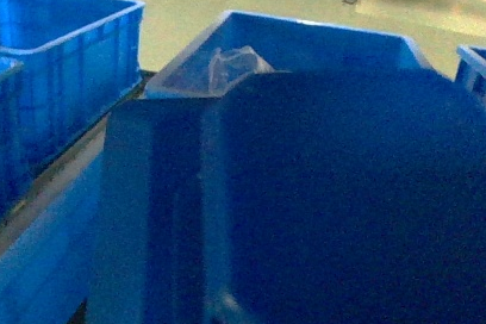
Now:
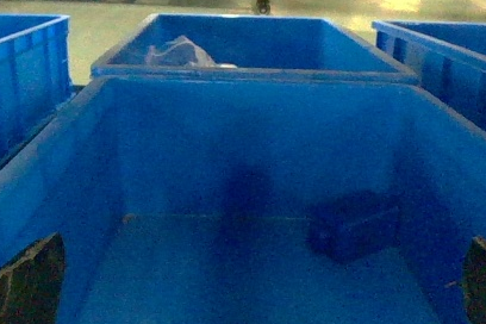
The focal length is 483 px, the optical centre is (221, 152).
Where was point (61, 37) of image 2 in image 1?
[133, 25]
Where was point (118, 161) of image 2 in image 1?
hidden
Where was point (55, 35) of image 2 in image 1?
[127, 23]
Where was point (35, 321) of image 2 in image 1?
on the gripper
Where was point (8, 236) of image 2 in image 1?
[25, 298]
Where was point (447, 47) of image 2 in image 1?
out of view
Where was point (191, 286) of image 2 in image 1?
out of view
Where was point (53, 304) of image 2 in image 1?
on the gripper
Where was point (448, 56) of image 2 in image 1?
out of view
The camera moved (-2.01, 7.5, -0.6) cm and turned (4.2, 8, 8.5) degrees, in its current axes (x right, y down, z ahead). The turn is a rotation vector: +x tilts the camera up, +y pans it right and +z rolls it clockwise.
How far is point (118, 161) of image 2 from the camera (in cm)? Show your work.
Match in image 1: hidden, so can't triangulate
Depth by eye ≈ 50.2 cm
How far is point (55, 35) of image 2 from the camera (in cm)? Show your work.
Match in image 1: (127, 23)
Lens distortion: small
Without the rotation = (127, 23) rotated by (-4.2, -8, -8.5) degrees = (41, 76)
Disparity in y = 76 − 35 = 41 px
Pixels from centre = 76 − 152 = -76 px
Depth = (focal length × move down − pixels from centre × move ahead) / disparity = (483 × 7.5 − (-76) × (-0.6)) / 41 = (3622.5 − 45.6) / 41 = 3576.9 / 41 = 87.2 cm
